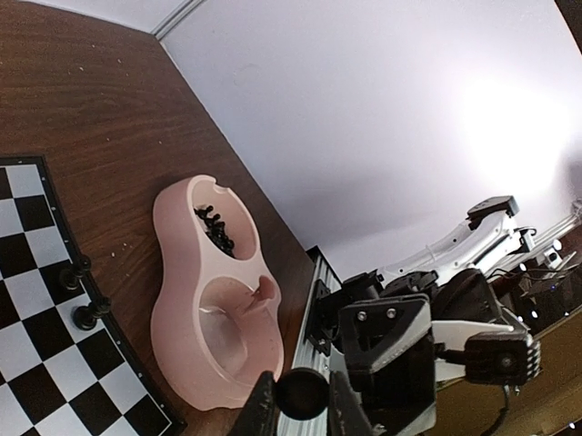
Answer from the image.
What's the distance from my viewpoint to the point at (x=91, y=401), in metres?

0.157 m.

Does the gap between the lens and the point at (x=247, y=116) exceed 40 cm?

Yep.

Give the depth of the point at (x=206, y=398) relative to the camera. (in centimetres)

24.3 cm.

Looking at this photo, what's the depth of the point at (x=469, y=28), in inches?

21.3 in.

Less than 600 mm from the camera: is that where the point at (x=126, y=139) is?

Yep.

